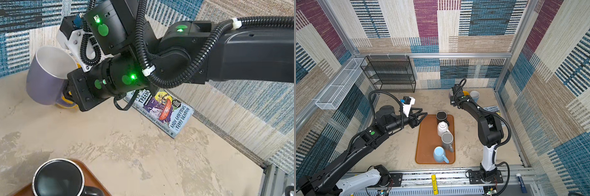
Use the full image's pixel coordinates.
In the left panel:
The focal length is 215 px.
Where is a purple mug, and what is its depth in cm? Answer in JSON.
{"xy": [46, 80], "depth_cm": 40.5}
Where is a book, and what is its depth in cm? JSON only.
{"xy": [164, 110], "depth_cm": 67.4}
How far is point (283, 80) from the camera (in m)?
0.25
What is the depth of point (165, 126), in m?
0.64
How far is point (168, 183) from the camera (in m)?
0.52
